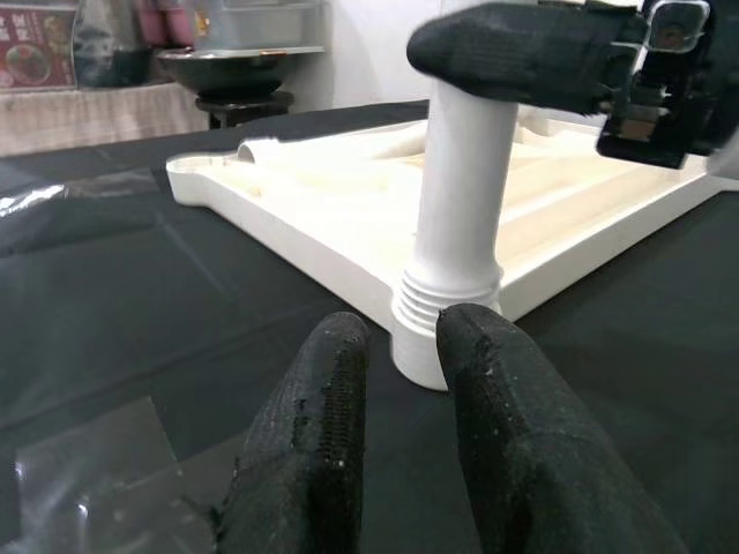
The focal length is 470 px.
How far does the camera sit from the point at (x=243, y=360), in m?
It's about 0.271 metres away.
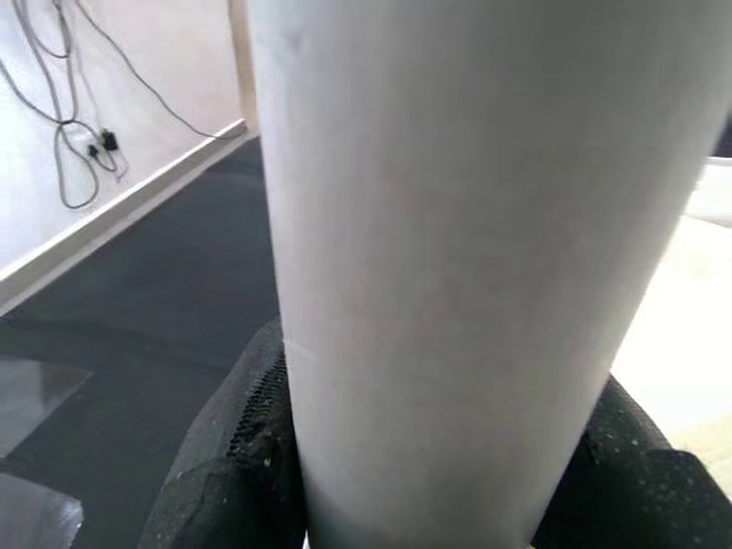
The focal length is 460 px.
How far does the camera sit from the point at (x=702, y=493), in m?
It's about 0.055 metres away.
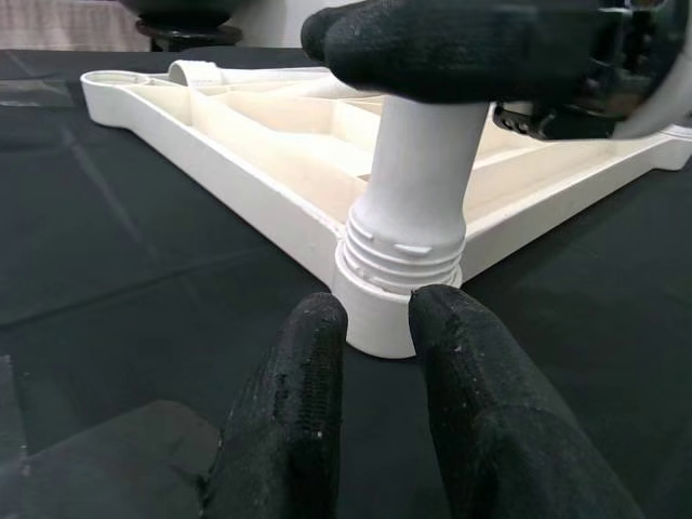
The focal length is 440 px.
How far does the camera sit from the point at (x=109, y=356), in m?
It's about 0.192 metres away.
